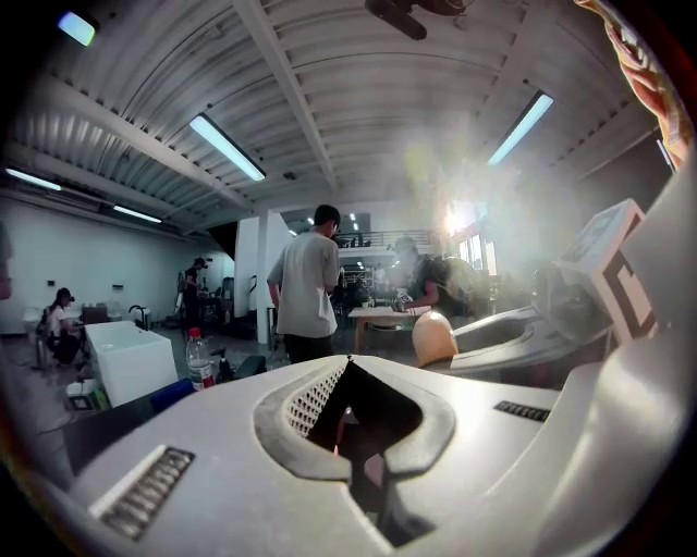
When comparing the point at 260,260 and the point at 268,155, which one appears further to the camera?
the point at 260,260

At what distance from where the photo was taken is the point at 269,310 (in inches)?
119.73

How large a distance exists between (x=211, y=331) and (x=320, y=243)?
4204mm

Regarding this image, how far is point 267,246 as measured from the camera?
320.6cm

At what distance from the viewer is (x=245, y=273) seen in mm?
3680

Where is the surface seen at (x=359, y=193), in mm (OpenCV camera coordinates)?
(214, -1657, 3018)

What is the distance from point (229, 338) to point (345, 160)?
4.30 metres

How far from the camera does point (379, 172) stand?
258.7 centimetres

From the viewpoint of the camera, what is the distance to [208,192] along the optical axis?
7.984ft

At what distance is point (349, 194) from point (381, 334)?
2724 millimetres

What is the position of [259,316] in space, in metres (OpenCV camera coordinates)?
(-1.810, 0.789, 3.058)

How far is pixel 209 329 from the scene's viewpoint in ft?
10.52

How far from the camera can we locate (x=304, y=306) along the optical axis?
3.305 feet

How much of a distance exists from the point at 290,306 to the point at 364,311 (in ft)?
4.71

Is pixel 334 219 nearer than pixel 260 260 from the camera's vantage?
Yes

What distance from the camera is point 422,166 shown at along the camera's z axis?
2.37m

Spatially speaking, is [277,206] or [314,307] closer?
[314,307]

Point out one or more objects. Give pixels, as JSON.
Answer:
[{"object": "soap", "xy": [435, 338]}]
